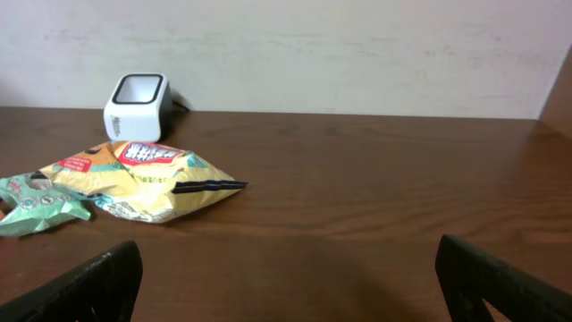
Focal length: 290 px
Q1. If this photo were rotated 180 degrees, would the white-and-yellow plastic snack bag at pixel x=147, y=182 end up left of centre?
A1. no

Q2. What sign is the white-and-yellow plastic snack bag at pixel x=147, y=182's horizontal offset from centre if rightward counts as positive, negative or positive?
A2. negative

